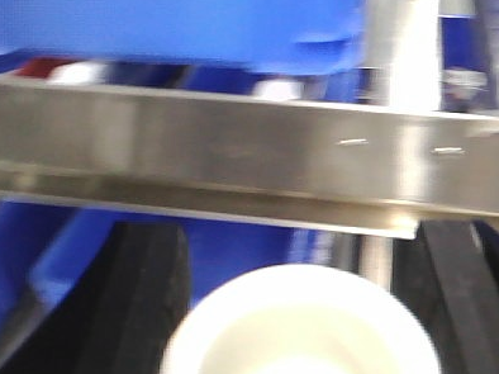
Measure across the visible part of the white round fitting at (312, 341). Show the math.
Real size ≈ 3.9 cm
Opposite edges: (170, 341), (431, 341)
Size in the image = 431 - 170 = 261 px
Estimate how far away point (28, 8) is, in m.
0.407
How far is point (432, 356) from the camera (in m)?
0.094
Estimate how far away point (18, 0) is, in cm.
40.7
